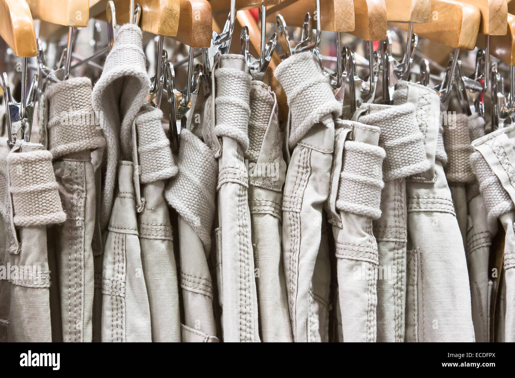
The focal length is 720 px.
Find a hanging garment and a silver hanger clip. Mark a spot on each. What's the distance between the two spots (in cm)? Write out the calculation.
Hanging garment: pixel (121, 166), depth ≈ 46.4 cm
Silver hanger clip: pixel (182, 99), depth ≈ 49.3 cm
Offset across the image ≈ 5.9 cm
Depth offset = 49.3 - 46.4 = 2.9 cm
Total distance = sqrt(offset across the image^2 + depth offset^2) = sqrt(5.9^2 + 2.9^2) = 6.6 cm
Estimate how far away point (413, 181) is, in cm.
50.3
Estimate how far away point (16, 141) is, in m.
0.450
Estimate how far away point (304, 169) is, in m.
0.477
